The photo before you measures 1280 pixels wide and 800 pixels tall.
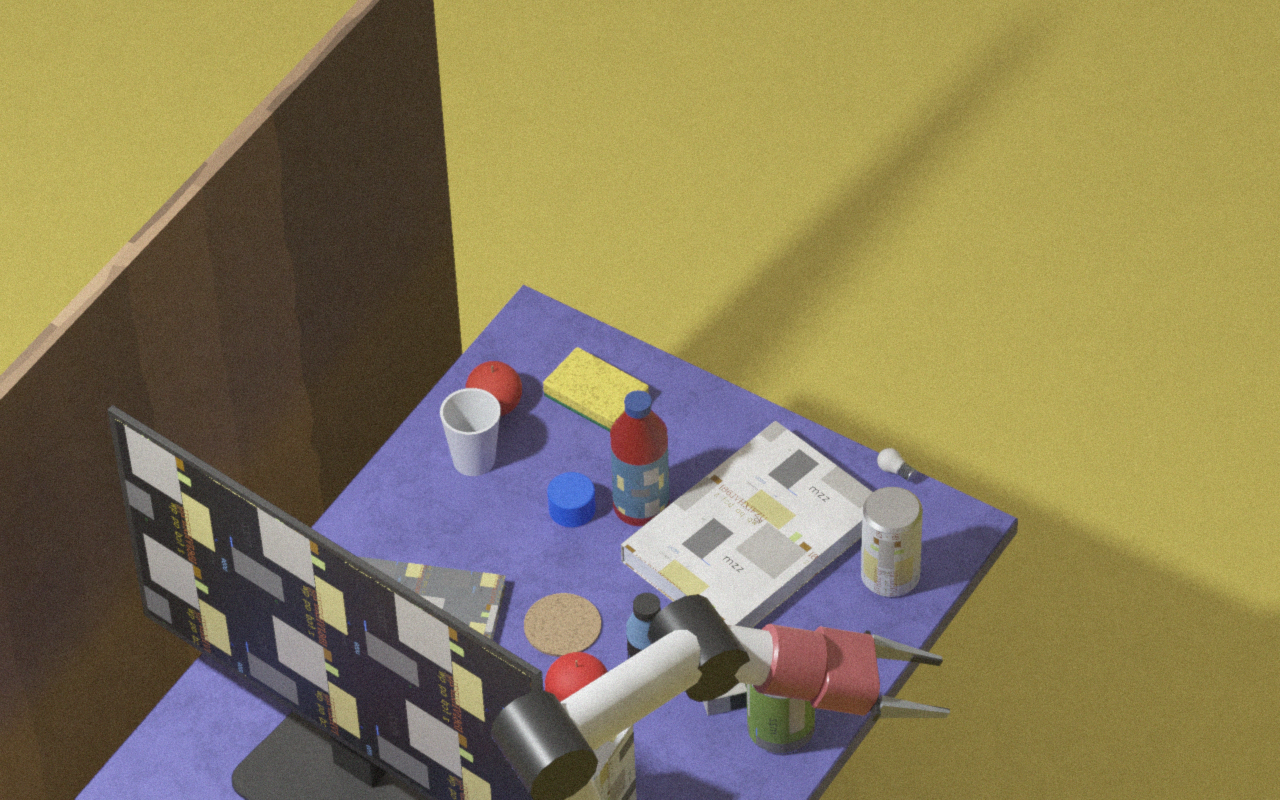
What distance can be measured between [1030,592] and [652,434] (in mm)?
950

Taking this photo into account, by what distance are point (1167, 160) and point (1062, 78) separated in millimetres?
212

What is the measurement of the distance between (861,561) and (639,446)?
0.28m

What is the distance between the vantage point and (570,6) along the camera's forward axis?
6.39 m

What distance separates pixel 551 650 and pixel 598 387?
0.37m

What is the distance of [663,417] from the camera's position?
16.752 feet

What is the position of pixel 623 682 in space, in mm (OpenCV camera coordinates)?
(-16, 278, 4361)

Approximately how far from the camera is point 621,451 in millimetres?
4911

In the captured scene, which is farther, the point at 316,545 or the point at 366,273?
the point at 366,273

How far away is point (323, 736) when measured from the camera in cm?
481.4

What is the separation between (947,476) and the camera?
228.94 inches

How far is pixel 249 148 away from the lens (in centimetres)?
474.4

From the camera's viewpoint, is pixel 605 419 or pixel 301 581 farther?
pixel 605 419

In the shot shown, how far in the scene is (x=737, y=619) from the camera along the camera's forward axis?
15.997 feet

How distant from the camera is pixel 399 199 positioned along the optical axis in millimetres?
5113

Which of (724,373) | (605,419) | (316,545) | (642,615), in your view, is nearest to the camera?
(316,545)

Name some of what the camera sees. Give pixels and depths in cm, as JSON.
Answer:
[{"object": "bulb", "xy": [895, 464], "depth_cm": 502.6}, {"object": "can", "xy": [891, 541], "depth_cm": 484.9}]

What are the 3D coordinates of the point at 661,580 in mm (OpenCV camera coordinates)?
(24, 201, 4930)
